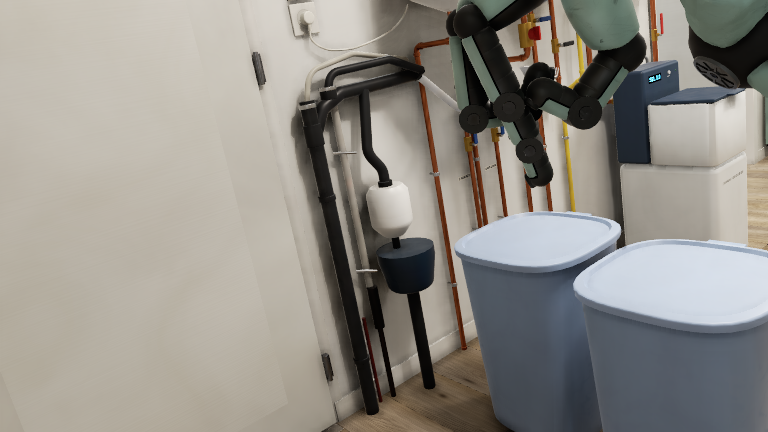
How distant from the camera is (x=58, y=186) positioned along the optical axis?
1.314 metres

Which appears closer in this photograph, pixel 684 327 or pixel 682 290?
pixel 684 327

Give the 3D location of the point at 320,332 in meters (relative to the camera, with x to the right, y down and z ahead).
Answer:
(-0.191, 0.350, 1.806)

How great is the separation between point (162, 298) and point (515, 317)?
0.878 meters

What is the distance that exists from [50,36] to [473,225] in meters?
1.436

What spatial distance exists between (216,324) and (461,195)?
3.184 ft

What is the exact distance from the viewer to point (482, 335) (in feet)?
5.398

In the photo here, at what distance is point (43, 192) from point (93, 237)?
0.143 meters

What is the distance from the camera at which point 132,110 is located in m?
1.393

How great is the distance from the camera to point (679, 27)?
454.9 centimetres

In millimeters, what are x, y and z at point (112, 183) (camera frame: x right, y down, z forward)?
(-624, -75, 1382)

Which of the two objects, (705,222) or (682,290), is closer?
(682,290)

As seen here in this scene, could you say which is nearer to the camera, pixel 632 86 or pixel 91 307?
pixel 91 307

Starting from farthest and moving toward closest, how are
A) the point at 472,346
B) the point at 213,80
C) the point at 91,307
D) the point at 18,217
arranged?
the point at 472,346, the point at 213,80, the point at 91,307, the point at 18,217

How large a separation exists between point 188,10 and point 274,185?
0.487 metres

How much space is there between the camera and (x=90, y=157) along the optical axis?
4.422ft

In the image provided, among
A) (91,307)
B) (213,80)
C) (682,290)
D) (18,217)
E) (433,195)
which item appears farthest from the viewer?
(433,195)

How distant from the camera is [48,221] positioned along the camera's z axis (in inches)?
51.52

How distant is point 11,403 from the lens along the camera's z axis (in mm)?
1300

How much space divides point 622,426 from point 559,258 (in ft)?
1.261

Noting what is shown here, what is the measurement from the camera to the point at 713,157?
2244 millimetres

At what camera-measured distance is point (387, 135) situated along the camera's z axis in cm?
189.4

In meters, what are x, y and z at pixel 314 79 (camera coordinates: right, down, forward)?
(-0.198, -0.388, 1.710)
